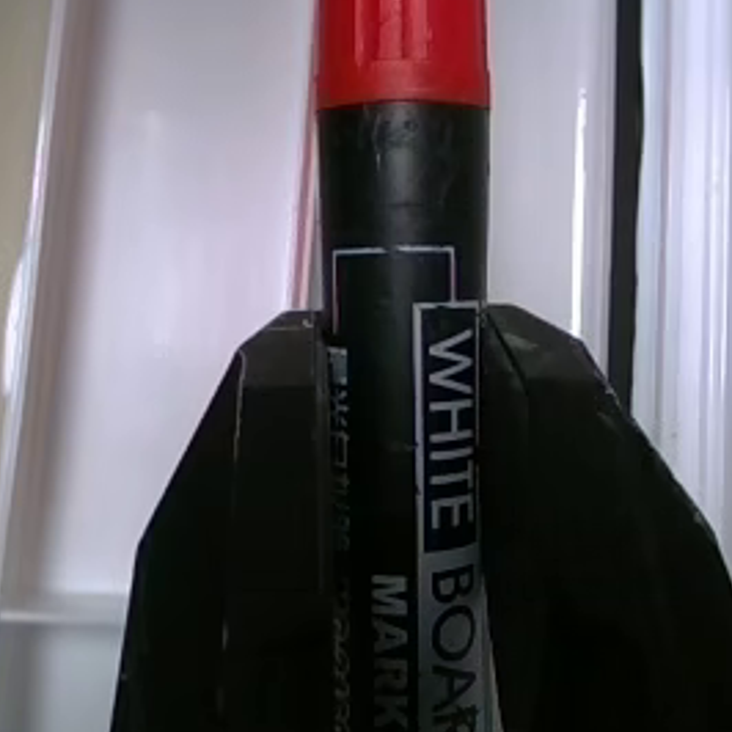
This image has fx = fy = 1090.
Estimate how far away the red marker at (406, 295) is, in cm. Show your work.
Real size ≈ 1.6 cm
Edges: (326, 296), (483, 295)
Size in the image = √((483 − 326)² + (296 − 295)²) = 157 px
Depth = focal length × real size ÷ size in the image = 1090 × 1.6 ÷ 157 = 11.1 cm
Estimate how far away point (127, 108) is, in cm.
16.0
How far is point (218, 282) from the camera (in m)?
0.157
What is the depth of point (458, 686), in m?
0.104
